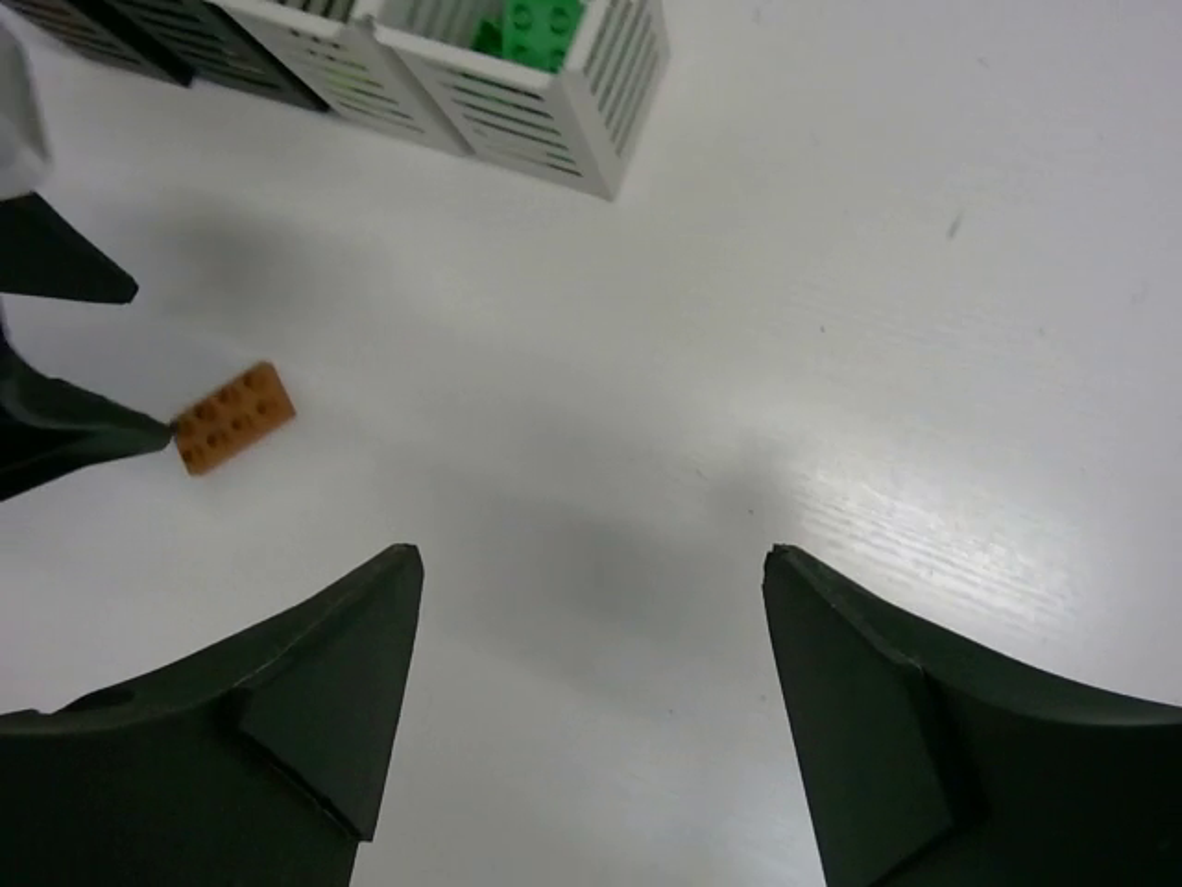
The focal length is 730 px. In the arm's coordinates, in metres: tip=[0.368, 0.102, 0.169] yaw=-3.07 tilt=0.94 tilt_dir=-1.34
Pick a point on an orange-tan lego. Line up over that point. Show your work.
Orange-tan lego: at (248, 407)
Going straight down, the gripper lands at: (679, 528)
Offset right in the image ≈ -0.216 m
Offset up in the image ≈ 0.060 m
Image right, in the arm's axes = (cos(yaw), sin(yaw)) = (cos(-3.07), sin(-3.07)) = (-0.997, -0.072)
Image up, in the arm's axes = (-sin(yaw), cos(yaw)) = (0.072, -0.997)
Move = offset right × image right + offset up × image up = -0.216 × (-0.997, -0.072) + 0.060 × (0.072, -0.997) = (0.220, -0.044) m
New position = tip + move = (0.368, 0.102) + (0.220, -0.044) = (0.588, 0.058) m
Distance to move = √(0.220² + (-0.044)²) = 0.224 m
Lined up to begin with (within 0.02 m)? 0.224 ≥ 0.02, so no
